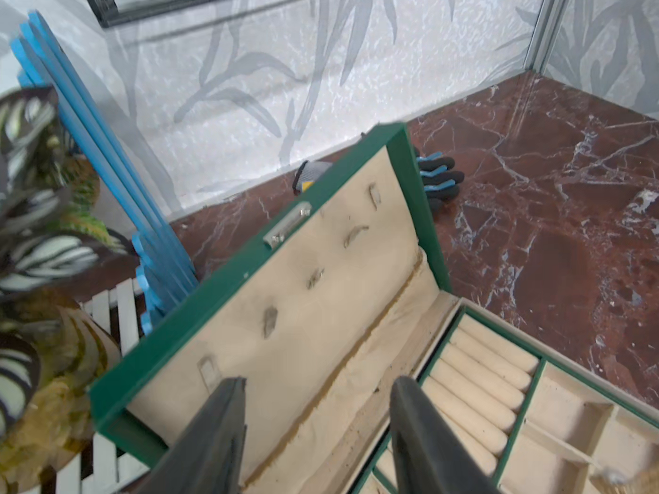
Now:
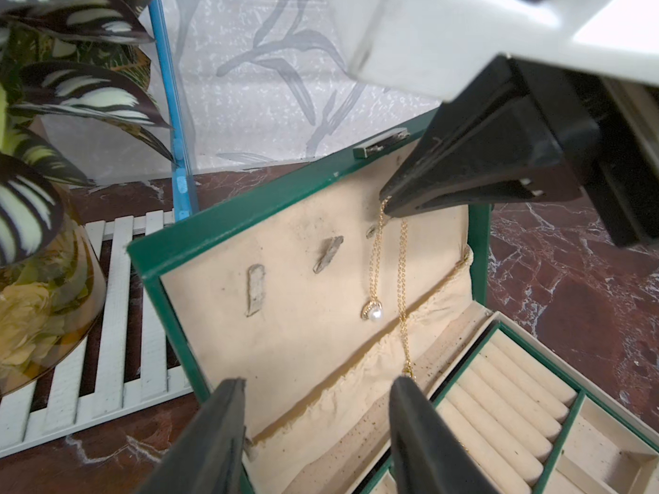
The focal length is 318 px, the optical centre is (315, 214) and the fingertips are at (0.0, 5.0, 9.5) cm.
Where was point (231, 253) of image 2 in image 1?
[179, 359]
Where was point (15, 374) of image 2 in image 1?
[62, 452]
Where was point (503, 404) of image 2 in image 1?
[471, 387]
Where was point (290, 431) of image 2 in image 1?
[276, 467]
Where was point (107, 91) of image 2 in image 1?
[51, 241]
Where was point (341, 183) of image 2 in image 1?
[262, 268]
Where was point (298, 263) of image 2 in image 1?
[245, 338]
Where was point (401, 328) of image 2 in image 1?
[366, 346]
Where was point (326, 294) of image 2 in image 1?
[281, 349]
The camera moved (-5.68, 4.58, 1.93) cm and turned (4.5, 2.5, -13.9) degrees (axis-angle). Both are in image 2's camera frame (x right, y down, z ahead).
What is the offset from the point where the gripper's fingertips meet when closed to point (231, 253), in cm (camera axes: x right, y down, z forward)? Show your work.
Same point in image 1: (179, 359)
Lens distortion: small
Corrected for the turn = (179, 359) rotated by (-4.5, -2.5, 13.9) degrees = (121, 352)
Parallax in x = 121 - 231 = -110 px
Pixels from centre = 121 - 315 = -194 px
Depth = (focal length * move right - pixels from centre * move ahead) / parallax = (318 * (-5.68) - (-194) * 1.93) / (-110) = (-1806.24 - (-374.42)) / (-110) = -1431.82 / (-110) = 13.0 cm
Right of the camera = (x - centre x) * depth / focal length = (231 - 315) * 13.0 / 318 = -3.4 cm
Down from the camera = (y - centre y) * depth / focal length = (253 - 214) * 13.0 / 318 = 1.6 cm
Offset = (right, down, depth) - fingertips = (-3.4, 1.6, 13.0) - (0.0, 5.0, 9.5) = (-3.4, -3.4, 3.5) cm
Between the fingers? no
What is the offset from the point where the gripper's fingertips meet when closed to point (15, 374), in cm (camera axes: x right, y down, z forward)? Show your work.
Same point in image 1: (62, 452)
Lens distortion: small, but non-square pixels can throw off triangulation
Depth by eye: about 23.5 cm
Right of the camera: about -22.3 cm
Down from the camera: about 11.1 cm
Offset = (right, down, depth) - fingertips = (-22.3, 11.1, 23.5) - (0.0, 5.0, 9.5) = (-22.3, 6.1, 14.0) cm
Between the fingers? no
